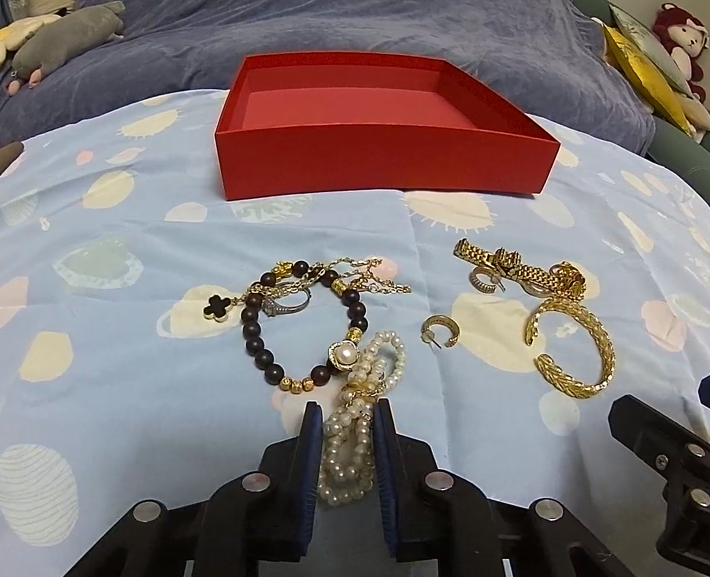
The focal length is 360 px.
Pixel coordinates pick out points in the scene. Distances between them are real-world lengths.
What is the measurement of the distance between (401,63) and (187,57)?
59.8cm

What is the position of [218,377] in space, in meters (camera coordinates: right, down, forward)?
(-0.056, 0.036, 0.137)

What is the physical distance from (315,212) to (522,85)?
86.6 centimetres

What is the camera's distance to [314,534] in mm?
100

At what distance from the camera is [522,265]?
0.199 m

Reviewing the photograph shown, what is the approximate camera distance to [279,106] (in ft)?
1.097

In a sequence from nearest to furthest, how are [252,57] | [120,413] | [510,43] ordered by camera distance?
[120,413] < [252,57] < [510,43]

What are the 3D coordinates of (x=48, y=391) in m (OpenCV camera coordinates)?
(-0.143, 0.044, 0.117)

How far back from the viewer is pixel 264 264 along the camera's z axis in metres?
0.182

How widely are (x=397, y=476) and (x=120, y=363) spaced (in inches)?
5.12

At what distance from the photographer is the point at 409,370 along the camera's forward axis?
149 millimetres

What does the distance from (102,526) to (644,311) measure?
0.327 m

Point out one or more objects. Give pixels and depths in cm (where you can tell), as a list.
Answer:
- silver ring [277,308]
- thin gold chain [372,278]
- blue patterned sheet [58,283]: 16.0 cm
- woven gold cuff bangle [575,347]
- open red box [383,162]: 22.0 cm
- bunched pearl strand [351,446]

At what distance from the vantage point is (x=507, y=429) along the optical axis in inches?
5.27

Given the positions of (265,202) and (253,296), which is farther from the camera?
(265,202)

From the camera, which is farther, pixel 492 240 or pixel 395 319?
pixel 492 240

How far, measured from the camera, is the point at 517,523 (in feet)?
0.195

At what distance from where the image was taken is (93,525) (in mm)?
86
